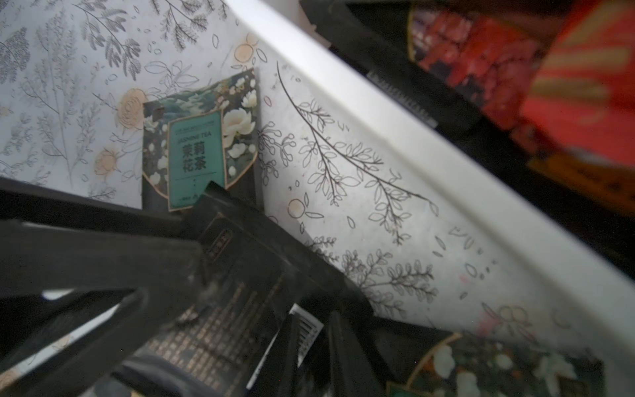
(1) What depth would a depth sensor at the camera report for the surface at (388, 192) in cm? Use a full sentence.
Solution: The estimated depth of the surface at (388, 192) from the camera is 10.0 cm.
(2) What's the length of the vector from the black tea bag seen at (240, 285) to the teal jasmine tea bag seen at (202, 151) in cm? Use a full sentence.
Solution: The Euclidean distance from the black tea bag seen at (240, 285) to the teal jasmine tea bag seen at (202, 151) measures 7.2 cm.
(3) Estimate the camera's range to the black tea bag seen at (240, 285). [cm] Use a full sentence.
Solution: The range from the camera to the black tea bag seen at (240, 285) is 9.8 cm.
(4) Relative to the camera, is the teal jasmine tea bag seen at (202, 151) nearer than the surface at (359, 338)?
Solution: No
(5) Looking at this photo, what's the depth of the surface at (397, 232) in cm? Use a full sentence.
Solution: Measured from the camera, the surface at (397, 232) is 9.7 cm away.
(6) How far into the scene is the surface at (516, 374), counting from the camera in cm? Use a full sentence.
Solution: Relative to the camera, the surface at (516, 374) sits at a depth of 7.8 cm.
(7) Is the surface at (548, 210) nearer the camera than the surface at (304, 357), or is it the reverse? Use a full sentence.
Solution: Between the surface at (548, 210) and the surface at (304, 357), the lens is nearest to the surface at (548, 210).
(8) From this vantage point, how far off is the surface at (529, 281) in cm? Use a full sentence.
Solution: Relative to the camera, the surface at (529, 281) sits at a depth of 8.2 cm.
